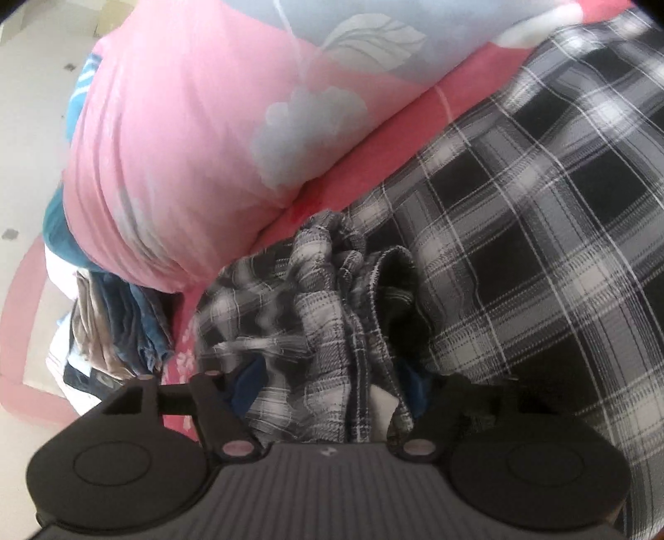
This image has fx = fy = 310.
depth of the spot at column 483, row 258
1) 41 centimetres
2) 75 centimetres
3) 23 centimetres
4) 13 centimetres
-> 4
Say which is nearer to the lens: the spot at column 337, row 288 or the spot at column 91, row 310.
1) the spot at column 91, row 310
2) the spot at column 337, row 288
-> 2
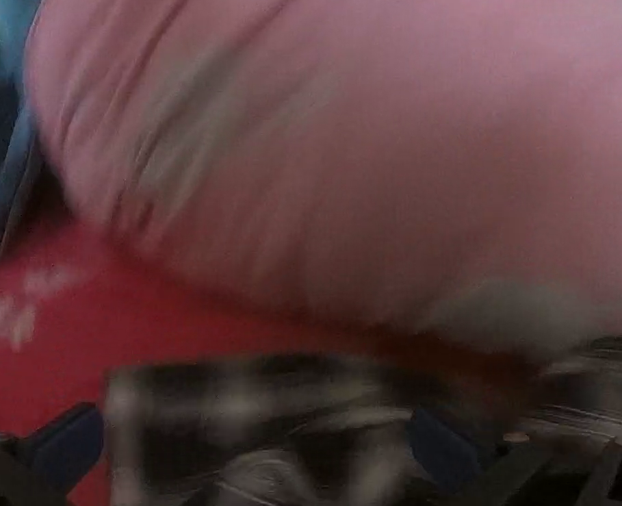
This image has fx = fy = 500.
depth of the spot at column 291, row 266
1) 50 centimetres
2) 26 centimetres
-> 2
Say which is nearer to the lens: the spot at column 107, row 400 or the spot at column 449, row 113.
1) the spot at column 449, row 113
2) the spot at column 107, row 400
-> 1
